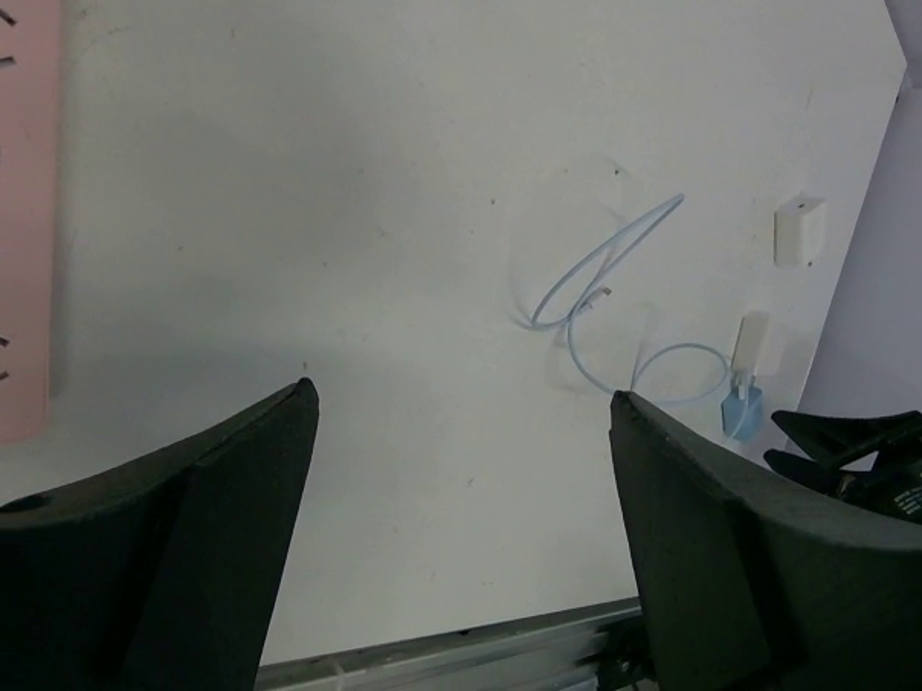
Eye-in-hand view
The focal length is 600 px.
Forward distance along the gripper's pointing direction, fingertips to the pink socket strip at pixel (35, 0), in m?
Roughly 0.105 m.
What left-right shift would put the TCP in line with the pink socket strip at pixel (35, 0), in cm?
Looks like 13.0 cm to the left.
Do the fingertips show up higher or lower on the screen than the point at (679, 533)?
In the photo, the fingertips appear higher than the point at (679, 533).
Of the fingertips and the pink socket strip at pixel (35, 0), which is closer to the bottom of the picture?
The fingertips are closer to the bottom edge than the pink socket strip at pixel (35, 0).
